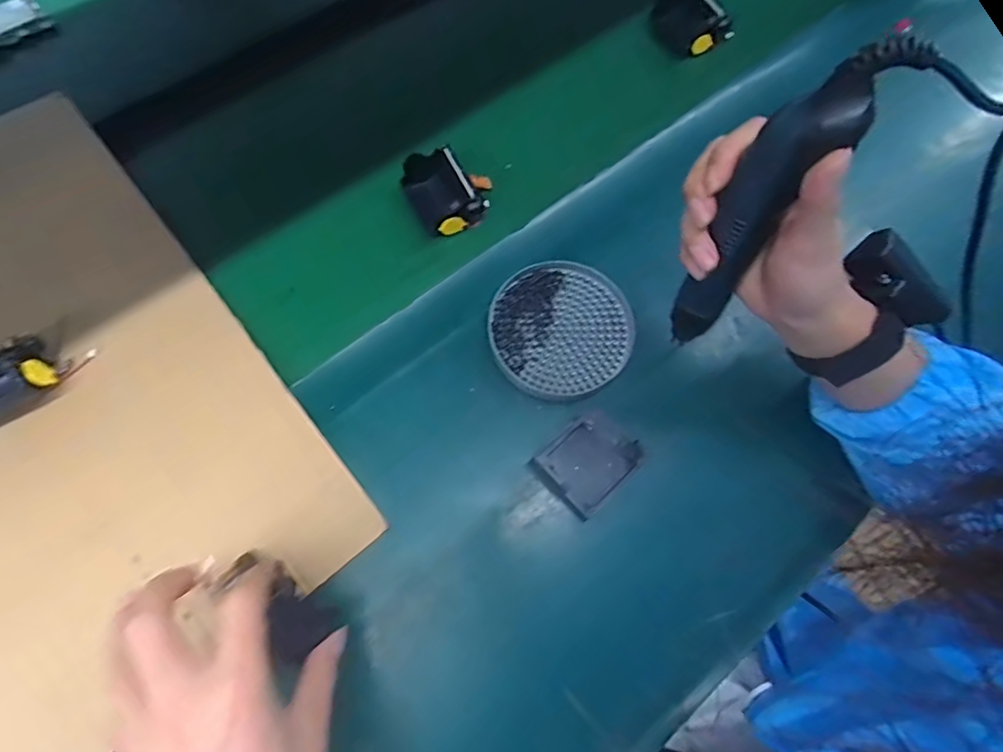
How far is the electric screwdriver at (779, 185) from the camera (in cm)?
32.8
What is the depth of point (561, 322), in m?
0.453
